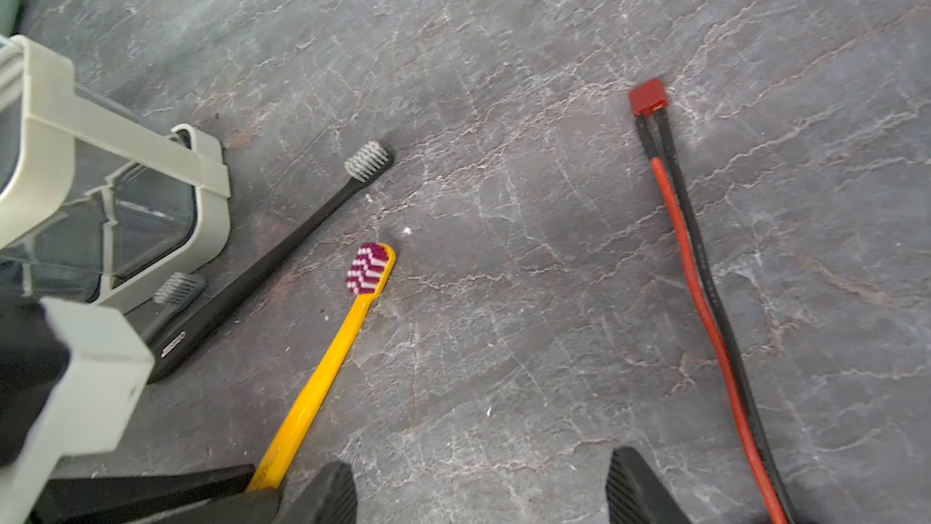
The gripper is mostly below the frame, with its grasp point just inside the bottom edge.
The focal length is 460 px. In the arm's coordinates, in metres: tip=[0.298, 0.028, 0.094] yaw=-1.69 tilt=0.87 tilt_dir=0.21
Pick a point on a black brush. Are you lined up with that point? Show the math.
Black brush: at (180, 339)
Where the gripper would land, going straight down: (559, 461)
Error right in the picture ≈ -0.204 m
Error up in the picture ≈ 0.050 m
Picture right, in the arm's axes = (cos(yaw), sin(yaw)) = (cos(-1.69), sin(-1.69)) = (-0.119, -0.993)
Picture up, in the arm's axes = (-sin(yaw), cos(yaw)) = (0.993, -0.119)
Move = error right × picture right + error up × picture up = -0.204 × (-0.119, -0.993) + 0.050 × (0.993, -0.119) = (0.074, 0.197) m
Goal = tip + move = (0.298, 0.028) + (0.074, 0.197) = (0.372, 0.225) m
Distance to move = √(0.074² + 0.197²) = 0.210 m
Lined up (within 0.02 m)? 0.210 ≥ 0.02, so no
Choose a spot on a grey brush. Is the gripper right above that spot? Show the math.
Grey brush: at (180, 288)
Where the gripper would land, going straight down: (559, 461)
Error right in the picture ≈ -0.203 m
Error up in the picture ≈ 0.075 m
Picture right, in the arm's axes = (cos(yaw), sin(yaw)) = (cos(-1.69), sin(-1.69)) = (-0.119, -0.993)
Picture up, in the arm's axes = (-sin(yaw), cos(yaw)) = (0.993, -0.119)
Move = error right × picture right + error up × picture up = -0.203 × (-0.119, -0.993) + 0.075 × (0.993, -0.119) = (0.099, 0.193) m
Goal = tip + move = (0.298, 0.028) + (0.099, 0.193) = (0.397, 0.221) m
Distance to move = √(0.099² + 0.193²) = 0.217 m
Lined up (within 0.02 m)? 0.217 ≥ 0.02, so no
